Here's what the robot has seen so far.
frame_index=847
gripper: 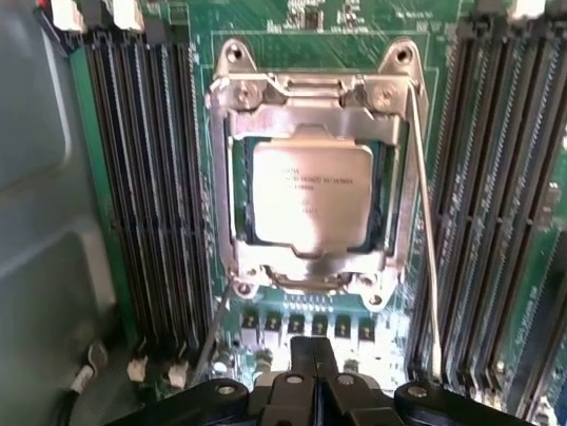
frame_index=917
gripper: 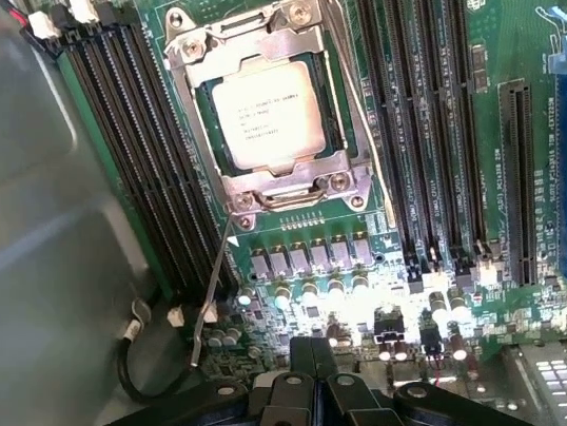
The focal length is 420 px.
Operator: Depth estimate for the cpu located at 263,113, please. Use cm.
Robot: 17.7 cm
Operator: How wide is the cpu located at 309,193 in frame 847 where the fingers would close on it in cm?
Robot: 4.4 cm
